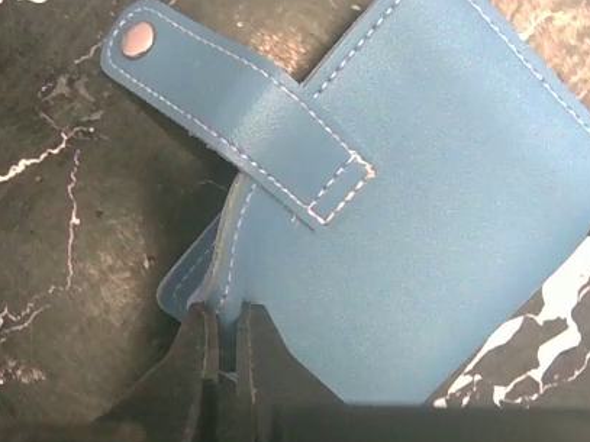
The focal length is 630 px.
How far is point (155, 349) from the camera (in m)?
0.171
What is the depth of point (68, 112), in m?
0.161
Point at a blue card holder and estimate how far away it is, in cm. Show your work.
Location: (432, 176)
Endpoints: (162, 307), (492, 6)
Apparent size = √((492 − 162)² + (307 − 6)²) = 447 px
True size ≈ 11.1 cm
Depth = focal length × true size ÷ apparent size = 630 × 11.1 ÷ 447 = 15.6 cm
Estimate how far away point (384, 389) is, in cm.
16.8
